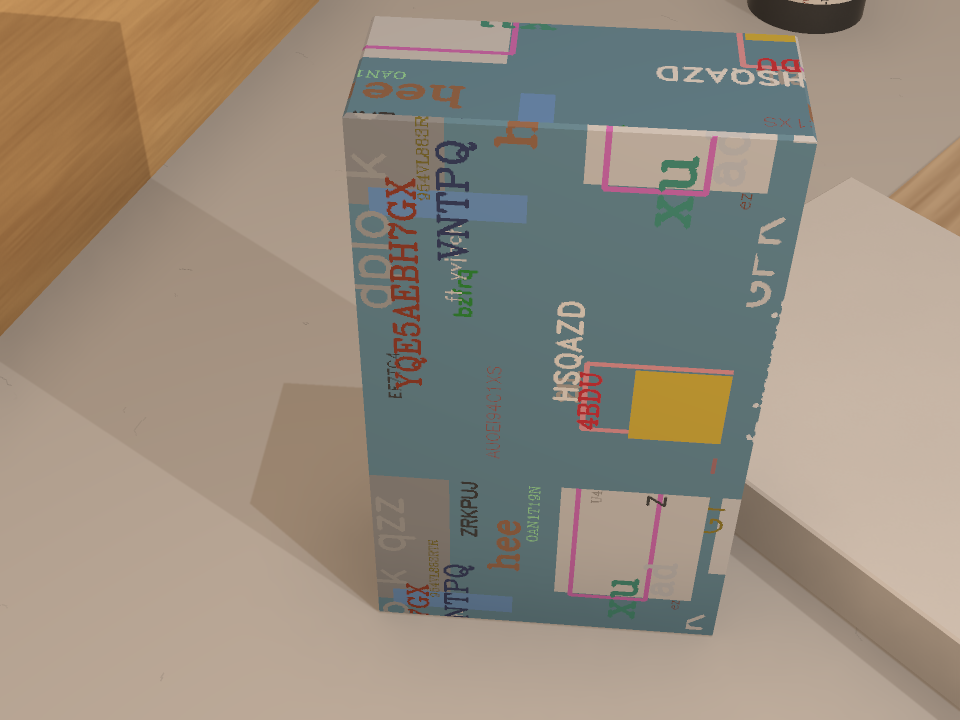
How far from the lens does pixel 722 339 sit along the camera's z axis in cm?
28.9

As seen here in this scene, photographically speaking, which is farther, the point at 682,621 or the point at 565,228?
the point at 682,621

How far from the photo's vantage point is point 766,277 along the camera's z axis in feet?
0.907

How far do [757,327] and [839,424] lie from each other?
11.7 centimetres

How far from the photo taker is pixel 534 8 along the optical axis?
2.060 feet

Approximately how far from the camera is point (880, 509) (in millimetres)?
366

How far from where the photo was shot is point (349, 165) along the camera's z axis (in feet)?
0.873

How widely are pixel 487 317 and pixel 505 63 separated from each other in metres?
0.055

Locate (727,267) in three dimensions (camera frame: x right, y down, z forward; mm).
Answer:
(52, -19, 276)

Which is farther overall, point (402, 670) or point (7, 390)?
point (7, 390)

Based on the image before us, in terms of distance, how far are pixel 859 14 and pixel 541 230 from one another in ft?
1.327

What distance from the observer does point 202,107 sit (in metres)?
0.549

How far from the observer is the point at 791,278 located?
1.446 ft

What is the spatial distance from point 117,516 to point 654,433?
0.569 ft

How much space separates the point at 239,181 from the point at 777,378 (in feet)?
0.765

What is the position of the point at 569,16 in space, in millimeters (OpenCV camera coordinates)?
(42, -163, 622)

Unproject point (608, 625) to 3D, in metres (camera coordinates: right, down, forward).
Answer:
(0.036, 0.073, 0.363)

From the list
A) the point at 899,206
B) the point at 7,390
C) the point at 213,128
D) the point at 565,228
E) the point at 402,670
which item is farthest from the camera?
the point at 213,128

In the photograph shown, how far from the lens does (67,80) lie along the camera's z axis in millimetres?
454

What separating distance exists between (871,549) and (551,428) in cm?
10.5

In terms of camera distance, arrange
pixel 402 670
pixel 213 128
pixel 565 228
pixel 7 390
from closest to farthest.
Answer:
pixel 565 228 → pixel 402 670 → pixel 7 390 → pixel 213 128

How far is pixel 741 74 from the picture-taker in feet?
0.886
